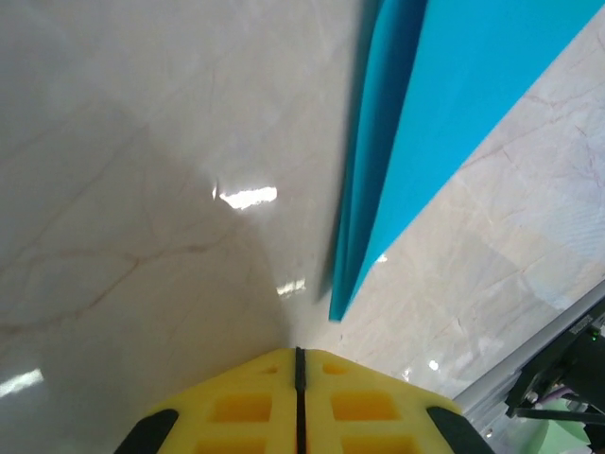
Query: What planar move lines the claw up with the layered teal paper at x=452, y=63, no forward motion in centimetres? Return JSON. Count left and down as positive.
Result: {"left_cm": -3, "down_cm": -7}
Query: Let me know the depth of the layered teal paper. [centimetres] Return JSON.
Result: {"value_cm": 8}
